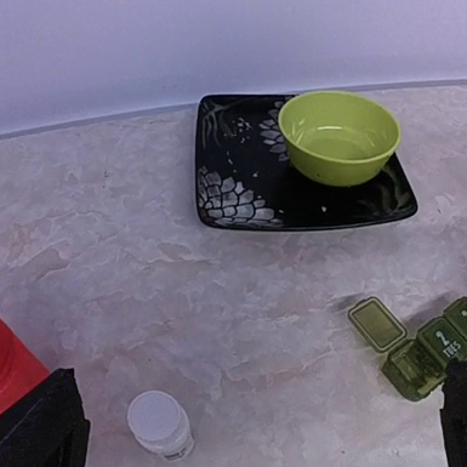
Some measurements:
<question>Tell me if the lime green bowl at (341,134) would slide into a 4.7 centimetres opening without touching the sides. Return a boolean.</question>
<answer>False</answer>
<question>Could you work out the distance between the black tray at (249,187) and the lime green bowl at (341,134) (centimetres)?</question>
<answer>Roughly 11.4 centimetres.</answer>
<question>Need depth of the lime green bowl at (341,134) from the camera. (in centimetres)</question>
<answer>Roughly 43.0 centimetres.</answer>
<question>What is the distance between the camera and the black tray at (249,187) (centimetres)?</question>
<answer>Roughly 39.1 centimetres.</answer>
